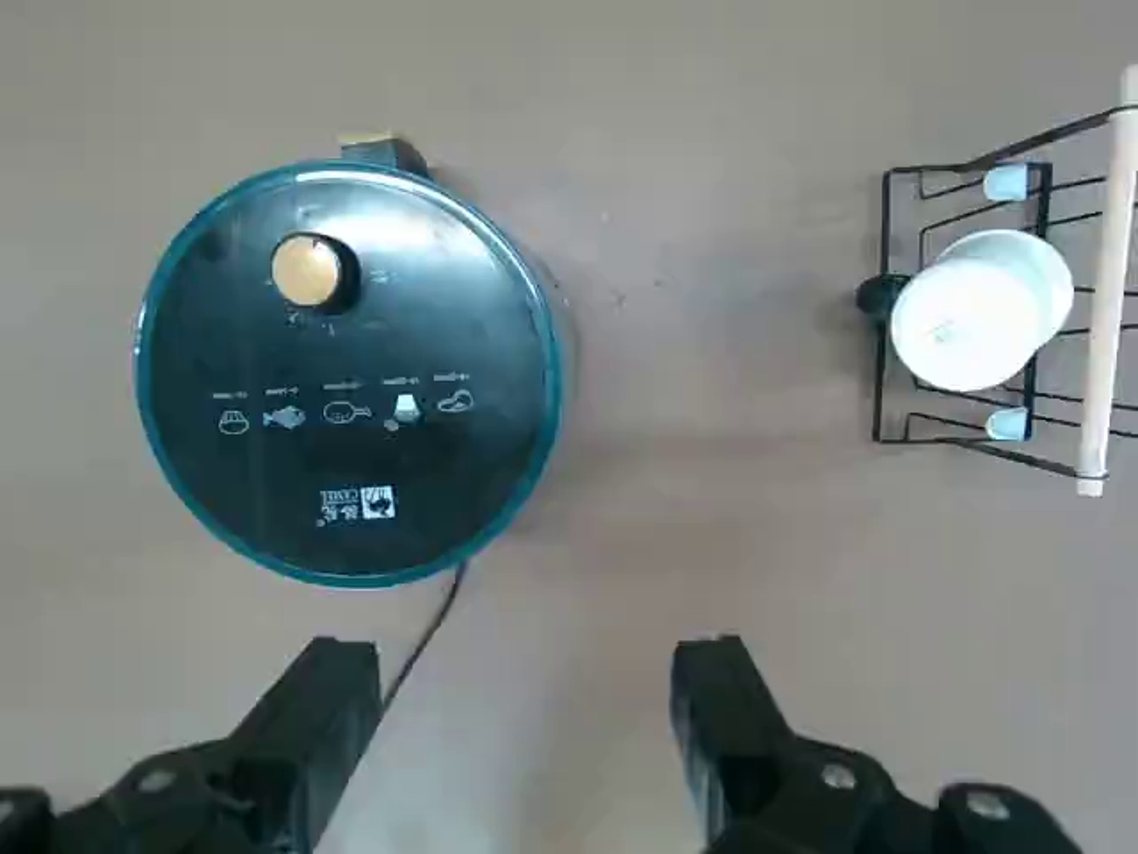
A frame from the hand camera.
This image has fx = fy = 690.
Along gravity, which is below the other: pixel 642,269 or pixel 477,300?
pixel 642,269

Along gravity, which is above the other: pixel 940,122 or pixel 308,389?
pixel 308,389

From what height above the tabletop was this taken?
0.592 metres

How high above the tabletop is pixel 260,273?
0.262 metres

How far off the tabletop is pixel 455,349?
0.260 metres

